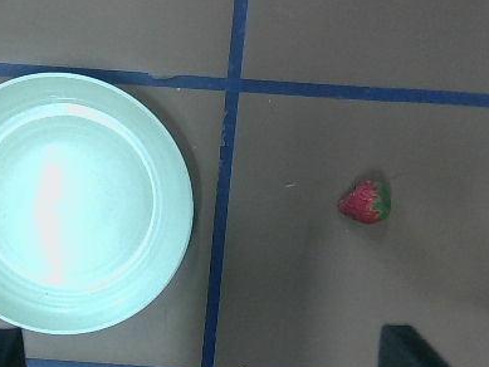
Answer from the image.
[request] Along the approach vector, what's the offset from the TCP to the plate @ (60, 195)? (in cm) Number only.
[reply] 29.4
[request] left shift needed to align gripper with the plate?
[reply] Yep
